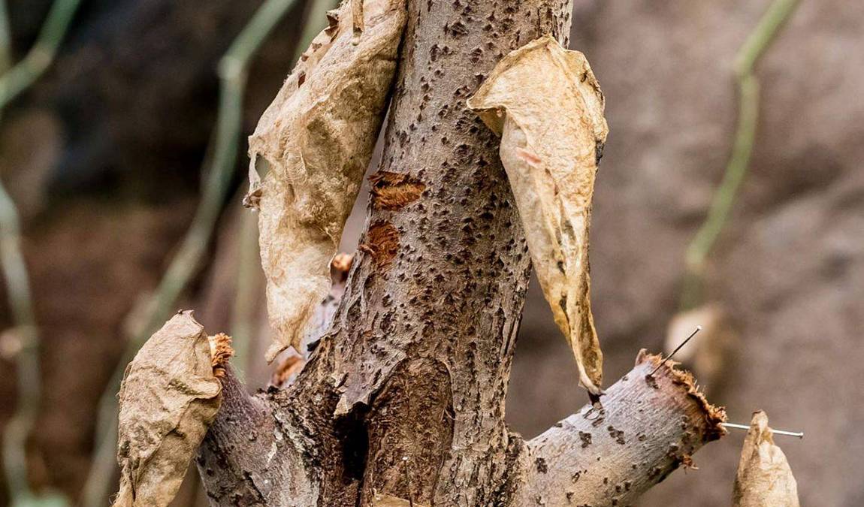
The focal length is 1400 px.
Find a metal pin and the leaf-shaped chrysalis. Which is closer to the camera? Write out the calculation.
Metal pin: pixel (772, 430), depth ~ 31.2 cm
Leaf-shaped chrysalis: pixel (553, 176), depth ~ 26.9 cm
Compare the depths: 26.9 < 31.2
Answer: leaf-shaped chrysalis
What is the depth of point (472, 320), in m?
0.301
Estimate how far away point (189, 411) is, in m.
0.287
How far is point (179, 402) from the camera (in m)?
0.286
